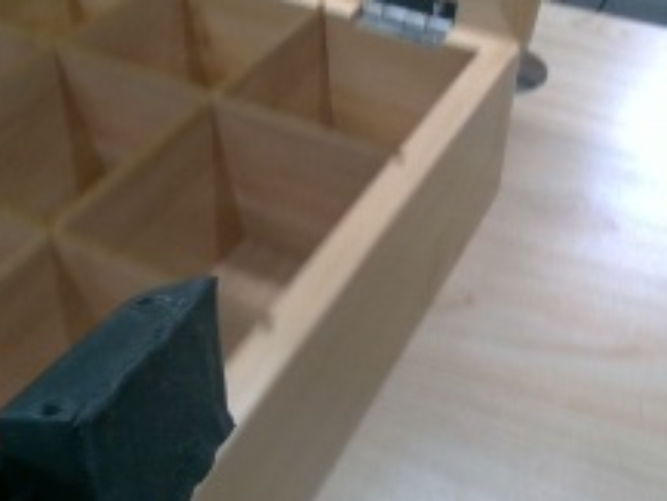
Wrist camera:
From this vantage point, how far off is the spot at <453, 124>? roughly 0.217 m
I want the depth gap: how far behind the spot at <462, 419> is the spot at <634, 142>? roughly 0.092 m
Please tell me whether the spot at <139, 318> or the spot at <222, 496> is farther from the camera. the spot at <222, 496>
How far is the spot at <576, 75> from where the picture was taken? roughly 0.356 m
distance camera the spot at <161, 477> roughly 0.077 m
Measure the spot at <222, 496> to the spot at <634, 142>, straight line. roughly 0.260 m
